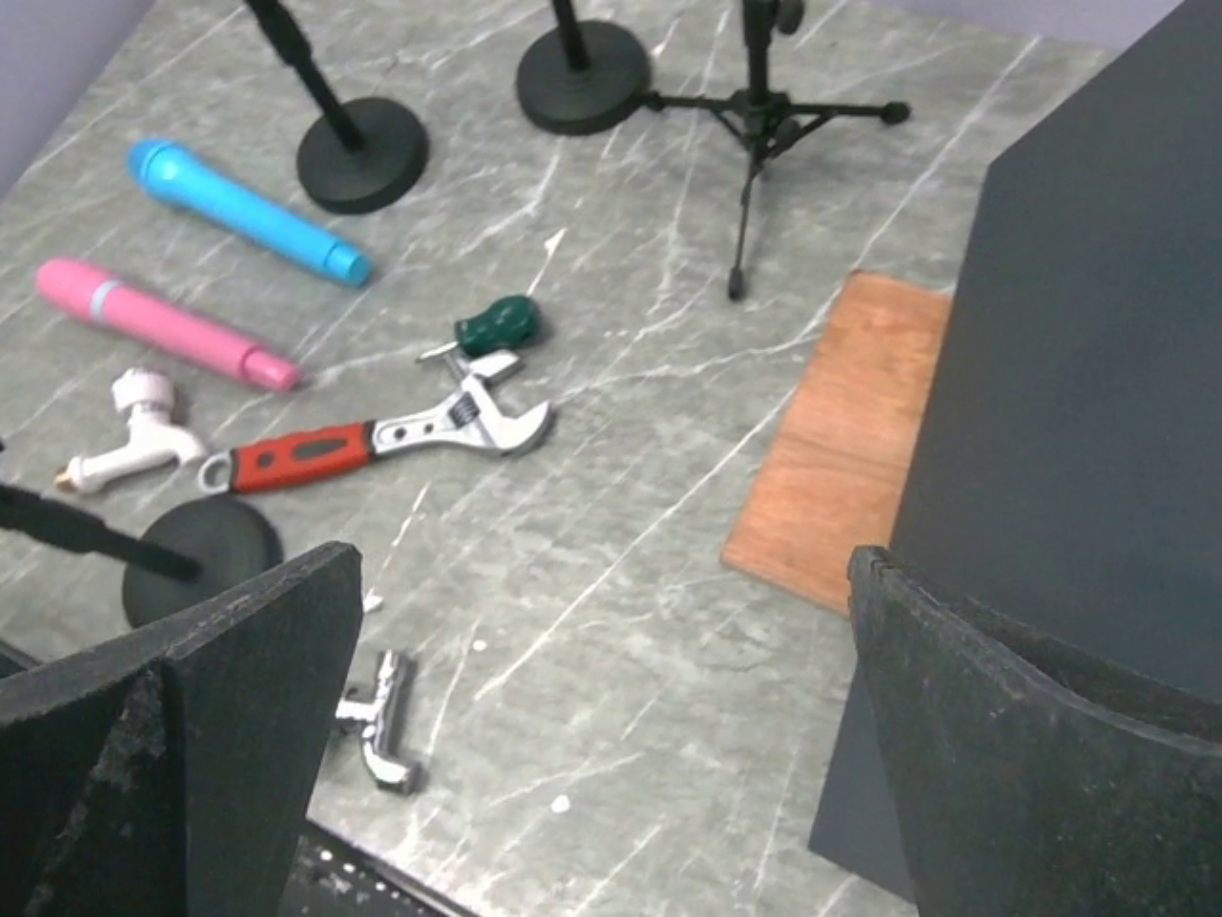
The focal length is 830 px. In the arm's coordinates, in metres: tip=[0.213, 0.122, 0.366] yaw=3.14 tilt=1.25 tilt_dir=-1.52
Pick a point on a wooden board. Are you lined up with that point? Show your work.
Wooden board: at (827, 488)
Spot straight below the gripper: (728, 714)
Offset right in the image ≈ 0.067 m
Offset up in the image ≈ 0.131 m
Image right, in the arm's axes = (cos(yaw), sin(yaw)) = (cos(3.14), sin(3.14)) = (-1.000, 0.002)
Image up, in the arm's axes = (-sin(yaw), cos(yaw)) = (-0.002, -1.000)
Move = offset right × image right + offset up × image up = 0.067 × (-1.000, 0.002) + 0.131 × (-0.002, -1.000) = (-0.067, -0.131) m
Target = tip + move = (0.213, 0.122) + (-0.067, -0.131) = (0.146, -0.009) m
Length of the move = √((-0.067)² + (-0.131)²) = 0.147 m
Lined up (within 0.02 m)? 0.147 ≥ 0.02, so no
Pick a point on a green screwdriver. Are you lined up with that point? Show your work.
Green screwdriver: at (501, 329)
Spot straight below the gripper: (728, 714)
Offset right in the image ≈ -0.141 m
Offset up in the image ≈ 0.252 m
Image right, in the arm's axes = (cos(yaw), sin(yaw)) = (cos(3.14), sin(3.14)) = (-1.000, 0.002)
Image up, in the arm's axes = (-sin(yaw), cos(yaw)) = (-0.002, -1.000)
Move = offset right × image right + offset up × image up = -0.141 × (-1.000, 0.002) + 0.252 × (-0.002, -1.000) = (0.140, -0.252) m
Target = tip + move = (0.213, 0.122) + (0.140, -0.252) = (0.353, -0.130) m
Length of the move = √(0.140² + (-0.252)²) = 0.288 m
Lined up (within 0.02 m)? 0.288 ≥ 0.02, so no
